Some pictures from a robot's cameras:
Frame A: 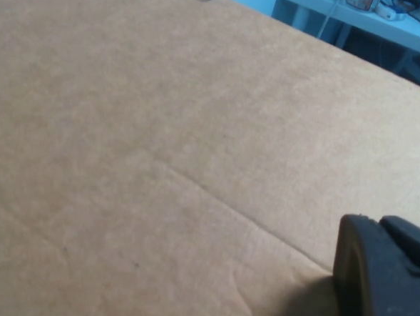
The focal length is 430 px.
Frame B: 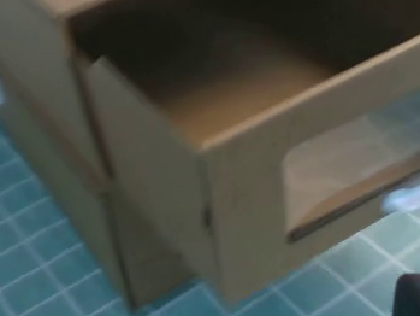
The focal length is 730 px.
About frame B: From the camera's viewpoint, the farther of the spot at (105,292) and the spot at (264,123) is the spot at (105,292).
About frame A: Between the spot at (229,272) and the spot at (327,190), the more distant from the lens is the spot at (327,190).
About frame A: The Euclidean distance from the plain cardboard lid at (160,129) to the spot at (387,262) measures 10.4 centimeters.
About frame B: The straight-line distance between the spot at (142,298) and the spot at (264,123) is 25.6 centimeters.
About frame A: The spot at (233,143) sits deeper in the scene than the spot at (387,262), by 8.3 centimeters.
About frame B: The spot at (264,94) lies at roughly 52.8 centimeters from the camera.
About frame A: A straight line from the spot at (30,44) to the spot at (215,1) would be 11.7 centimeters long.
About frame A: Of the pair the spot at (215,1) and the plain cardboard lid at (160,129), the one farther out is the spot at (215,1).
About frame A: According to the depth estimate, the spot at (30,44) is 19.4 centimeters from the camera.
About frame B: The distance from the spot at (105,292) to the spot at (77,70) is 22.8 centimeters.
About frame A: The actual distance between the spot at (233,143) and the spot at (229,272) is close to 6.0 centimeters.
